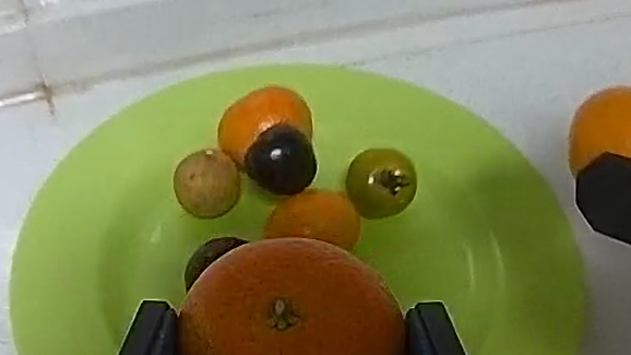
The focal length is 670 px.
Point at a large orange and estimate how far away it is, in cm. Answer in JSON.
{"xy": [288, 331], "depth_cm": 9.6}
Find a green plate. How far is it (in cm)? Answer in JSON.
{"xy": [483, 243], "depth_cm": 26.1}
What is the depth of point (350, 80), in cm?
32.0
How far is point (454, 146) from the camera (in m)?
0.292
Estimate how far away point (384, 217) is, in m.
0.273
